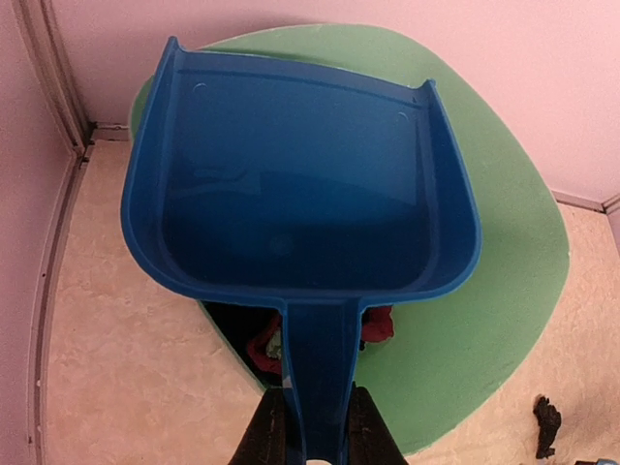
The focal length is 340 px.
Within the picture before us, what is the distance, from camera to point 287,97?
133mm

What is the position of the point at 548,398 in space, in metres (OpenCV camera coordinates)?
(0.371, 0.258, 0.400)

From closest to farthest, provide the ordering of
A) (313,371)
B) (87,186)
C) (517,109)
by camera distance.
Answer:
(313,371)
(87,186)
(517,109)

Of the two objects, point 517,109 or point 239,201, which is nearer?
point 239,201

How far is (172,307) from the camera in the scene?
0.341m

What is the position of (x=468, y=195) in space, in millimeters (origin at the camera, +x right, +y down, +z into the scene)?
(56, -14, 114)

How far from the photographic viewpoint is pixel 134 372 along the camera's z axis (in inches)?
11.86

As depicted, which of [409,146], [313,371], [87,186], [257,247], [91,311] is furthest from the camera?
[87,186]

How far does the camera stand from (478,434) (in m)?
0.362

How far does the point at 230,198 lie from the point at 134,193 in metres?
0.035

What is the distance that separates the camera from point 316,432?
0.248ft

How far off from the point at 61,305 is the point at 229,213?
1.059 feet

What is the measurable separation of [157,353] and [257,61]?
0.989 feet

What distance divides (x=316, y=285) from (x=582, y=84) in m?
0.502

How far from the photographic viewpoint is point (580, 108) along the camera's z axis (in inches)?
15.32

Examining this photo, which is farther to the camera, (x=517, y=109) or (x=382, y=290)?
(x=517, y=109)

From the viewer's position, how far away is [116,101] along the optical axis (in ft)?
1.254

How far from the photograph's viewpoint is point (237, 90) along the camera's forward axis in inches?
5.15

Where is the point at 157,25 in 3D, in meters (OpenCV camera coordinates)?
(-0.160, -0.216, 0.286)

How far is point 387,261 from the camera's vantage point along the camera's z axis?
0.389ft

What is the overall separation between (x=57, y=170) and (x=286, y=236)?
1.403 feet

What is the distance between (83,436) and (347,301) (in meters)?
0.356

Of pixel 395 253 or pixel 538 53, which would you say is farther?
pixel 538 53
